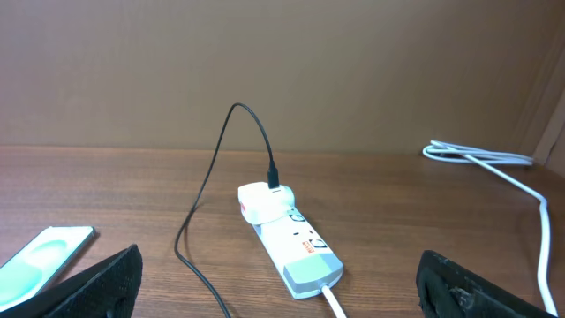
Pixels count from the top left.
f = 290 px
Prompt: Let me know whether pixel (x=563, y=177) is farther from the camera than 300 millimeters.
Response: yes

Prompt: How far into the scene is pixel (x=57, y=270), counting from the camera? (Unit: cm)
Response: That's 31.9 centimeters.

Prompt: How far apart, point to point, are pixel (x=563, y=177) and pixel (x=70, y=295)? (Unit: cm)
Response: Roughly 77.6 centimeters.

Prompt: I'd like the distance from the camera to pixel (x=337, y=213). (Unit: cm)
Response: Roughly 43.9 centimeters from the viewpoint.

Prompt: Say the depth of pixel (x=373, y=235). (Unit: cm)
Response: I'd estimate 39.2 centimeters.

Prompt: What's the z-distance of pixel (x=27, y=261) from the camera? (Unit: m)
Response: Estimated at 0.328 meters.

